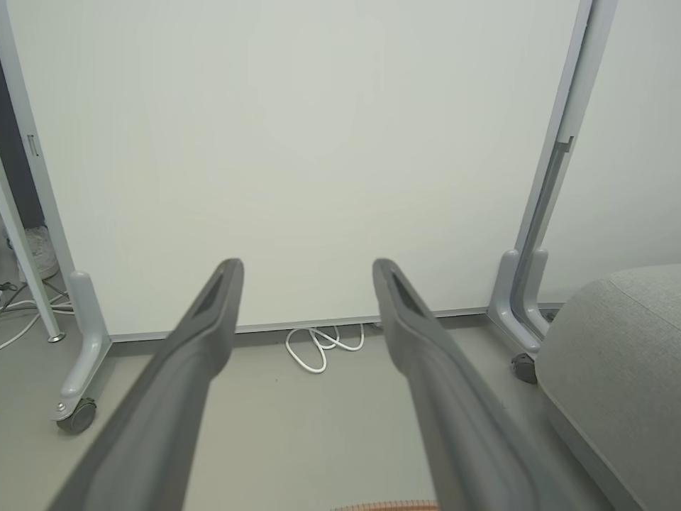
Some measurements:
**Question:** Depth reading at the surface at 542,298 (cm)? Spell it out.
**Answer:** Ninety-three centimetres

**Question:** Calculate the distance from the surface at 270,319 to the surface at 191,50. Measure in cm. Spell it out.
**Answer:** Fifty-five centimetres

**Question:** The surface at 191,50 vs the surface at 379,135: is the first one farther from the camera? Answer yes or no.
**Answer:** No

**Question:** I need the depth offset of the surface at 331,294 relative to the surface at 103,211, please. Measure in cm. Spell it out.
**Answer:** Eighteen centimetres

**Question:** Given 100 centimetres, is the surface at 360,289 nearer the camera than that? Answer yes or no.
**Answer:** Yes

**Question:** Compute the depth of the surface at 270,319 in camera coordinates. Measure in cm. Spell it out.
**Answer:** Seventy-nine centimetres

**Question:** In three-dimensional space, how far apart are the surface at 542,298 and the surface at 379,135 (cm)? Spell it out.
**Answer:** Sixty-three centimetres

